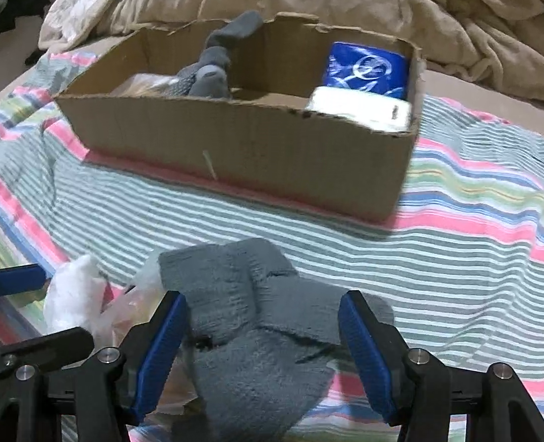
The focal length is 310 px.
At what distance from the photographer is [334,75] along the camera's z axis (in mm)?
192

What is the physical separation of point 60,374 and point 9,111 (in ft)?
1.41

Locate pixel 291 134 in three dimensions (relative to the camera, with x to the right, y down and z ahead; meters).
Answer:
(0.009, -0.040, 0.137)

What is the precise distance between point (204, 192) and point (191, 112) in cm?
5.7

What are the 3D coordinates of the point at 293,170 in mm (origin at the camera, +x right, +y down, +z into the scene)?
(11, -26, 159)

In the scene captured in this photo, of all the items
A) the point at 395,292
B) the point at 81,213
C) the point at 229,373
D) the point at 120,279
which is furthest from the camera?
the point at 81,213

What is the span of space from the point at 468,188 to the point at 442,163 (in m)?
0.03

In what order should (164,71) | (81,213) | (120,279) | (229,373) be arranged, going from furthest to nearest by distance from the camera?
1. (164,71)
2. (81,213)
3. (120,279)
4. (229,373)

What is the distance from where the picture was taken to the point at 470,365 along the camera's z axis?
115 mm

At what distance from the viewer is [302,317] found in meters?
0.13

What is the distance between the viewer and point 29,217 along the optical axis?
0.637 feet

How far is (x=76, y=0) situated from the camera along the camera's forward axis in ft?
1.71

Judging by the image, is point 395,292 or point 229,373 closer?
point 229,373

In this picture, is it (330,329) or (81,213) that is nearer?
(330,329)

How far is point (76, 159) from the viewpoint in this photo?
232mm

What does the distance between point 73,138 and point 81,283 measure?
0.553 feet

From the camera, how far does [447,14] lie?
0.966 ft

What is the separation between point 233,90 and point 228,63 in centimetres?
4.8

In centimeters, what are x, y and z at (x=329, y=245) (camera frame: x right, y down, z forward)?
(3.1, 1.3, 16.4)

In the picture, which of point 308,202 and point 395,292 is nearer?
point 395,292

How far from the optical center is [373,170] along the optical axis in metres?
0.14

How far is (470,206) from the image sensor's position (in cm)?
16.3

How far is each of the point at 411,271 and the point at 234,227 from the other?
0.10 m
